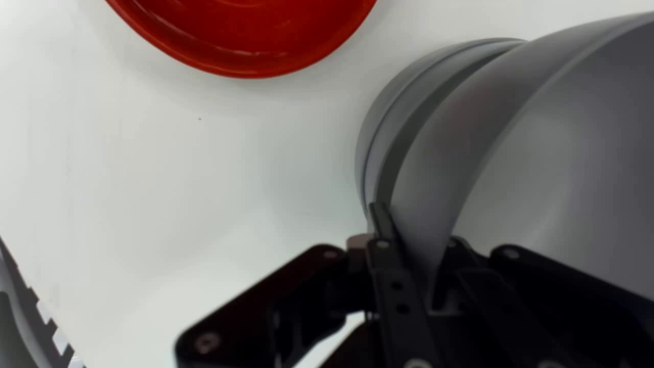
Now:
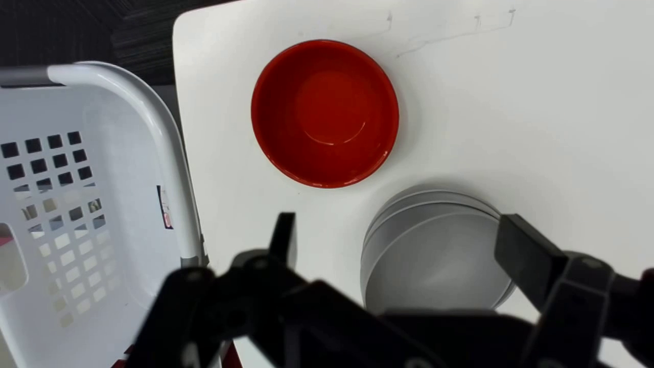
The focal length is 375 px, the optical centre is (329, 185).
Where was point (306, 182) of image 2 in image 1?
[223, 70]
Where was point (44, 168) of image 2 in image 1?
out of view
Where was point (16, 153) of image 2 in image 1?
out of view
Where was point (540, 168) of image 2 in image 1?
[567, 18]
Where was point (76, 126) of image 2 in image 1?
out of view
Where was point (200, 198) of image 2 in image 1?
out of view
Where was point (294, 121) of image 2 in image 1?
out of view
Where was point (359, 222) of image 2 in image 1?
[317, 152]
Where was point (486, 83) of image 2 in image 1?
out of view
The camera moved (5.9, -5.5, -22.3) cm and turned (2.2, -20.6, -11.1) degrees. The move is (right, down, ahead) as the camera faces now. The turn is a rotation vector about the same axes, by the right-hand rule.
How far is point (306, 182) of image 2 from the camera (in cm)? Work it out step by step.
Same point in image 1: (223, 70)
Lens distortion: small
Without the rotation = (223, 70) rotated by (-2.2, 20.6, 11.1) degrees = (382, 84)
Disparity in y = 84 − 182 = -98 px
Pixels from centre = 84 − 185 = -101 px
Depth = (focal length × move down − pixels from centre × move ahead) / disparity = (375 × (-5.5) − (-101) × (-22.3)) / (-98) = (-2062.5 − 2252.3) / (-98) = -4314.8 / (-98) = 44.0 cm
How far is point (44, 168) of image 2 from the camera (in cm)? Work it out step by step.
Same point in image 1: out of view, so can't triangulate
Depth ≈ 78.5 cm
